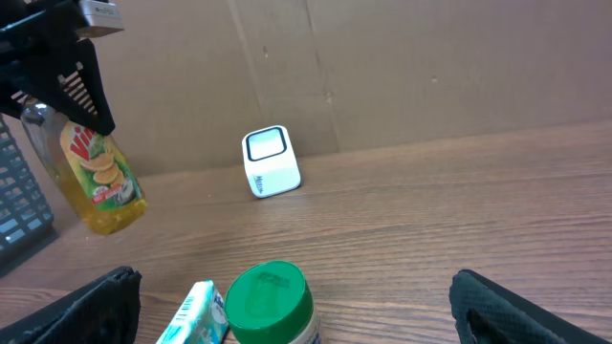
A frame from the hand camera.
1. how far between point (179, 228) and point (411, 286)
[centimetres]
39.2 cm
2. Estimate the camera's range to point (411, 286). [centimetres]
30.8 cm
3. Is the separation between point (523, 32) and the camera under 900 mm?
Yes
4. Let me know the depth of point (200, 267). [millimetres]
421 mm
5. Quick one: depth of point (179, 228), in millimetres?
532 mm
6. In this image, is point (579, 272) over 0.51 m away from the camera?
No
